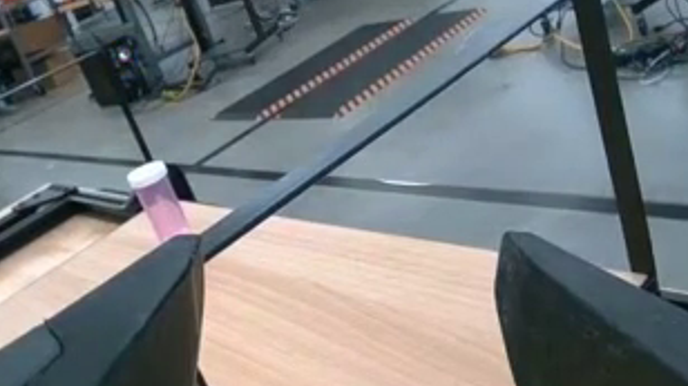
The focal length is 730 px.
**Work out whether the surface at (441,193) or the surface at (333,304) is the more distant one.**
The surface at (441,193).

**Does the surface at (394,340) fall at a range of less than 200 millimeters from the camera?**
no

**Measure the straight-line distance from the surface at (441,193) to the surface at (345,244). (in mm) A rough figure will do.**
About 1858 millimeters.

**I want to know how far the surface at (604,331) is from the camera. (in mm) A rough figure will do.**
It's 79 millimeters away.

